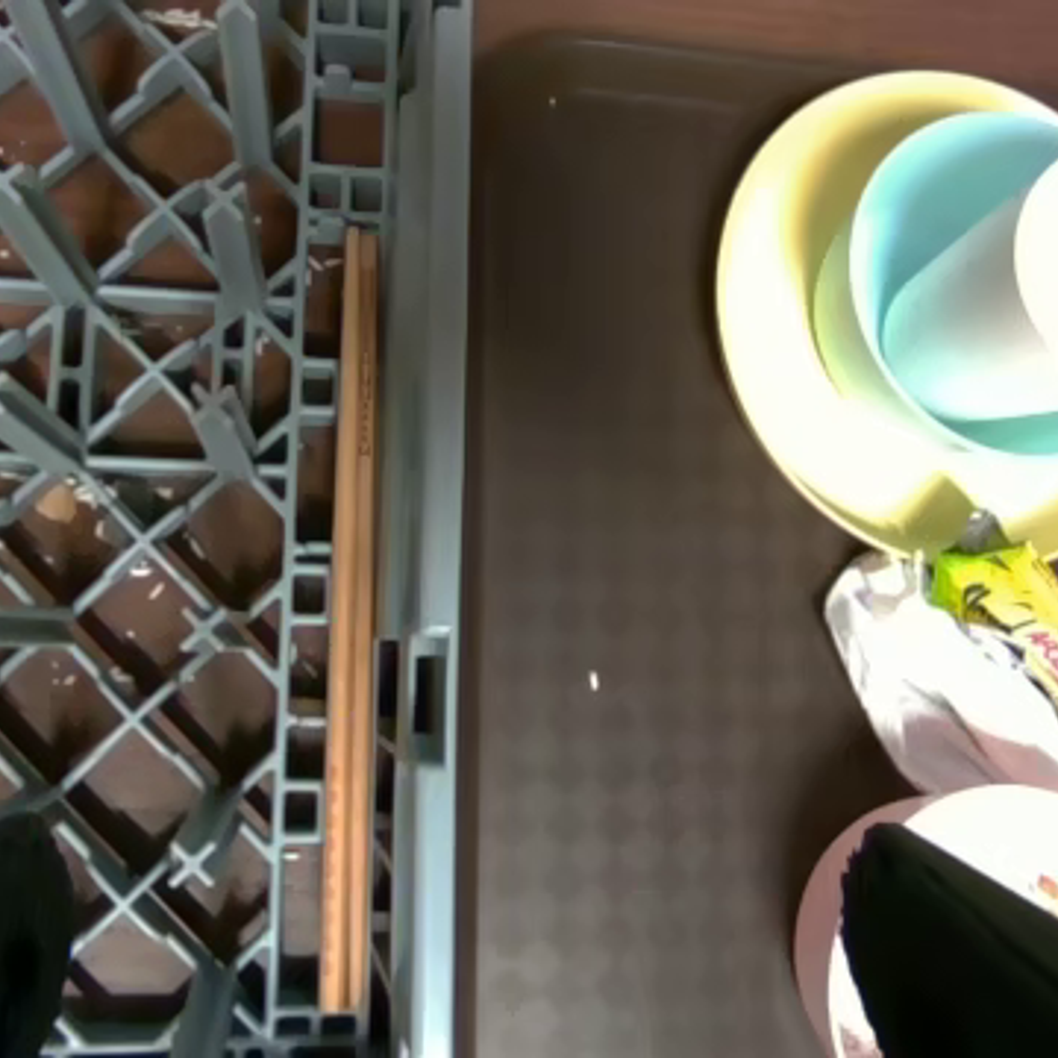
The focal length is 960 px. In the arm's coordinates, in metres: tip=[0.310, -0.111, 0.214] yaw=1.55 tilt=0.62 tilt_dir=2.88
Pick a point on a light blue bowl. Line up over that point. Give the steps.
Light blue bowl: pixel (968, 163)
Going straight down, the gripper lands at: (342, 733)
Error right in the image ≈ 0.201 m
Error up in the image ≈ 0.190 m
Image right, in the arm's axes = (cos(yaw), sin(yaw)) = (cos(1.55), sin(1.55)) = (0.021, 1.000)
Image up, in the arm's axes = (-sin(yaw), cos(yaw)) = (-1.000, 0.021)
Move = error right × image right + error up × image up = 0.201 × (0.021, 1.000) + 0.190 × (-1.000, 0.021) = (-0.186, 0.205) m
New position = tip + move = (0.310, -0.111) + (-0.186, 0.205) = (0.124, 0.094) m
Length of the move = √((-0.186)² + 0.205²) = 0.277 m
Lined up to begin with (within 0.02 m)? 0.277 ≥ 0.02, so no
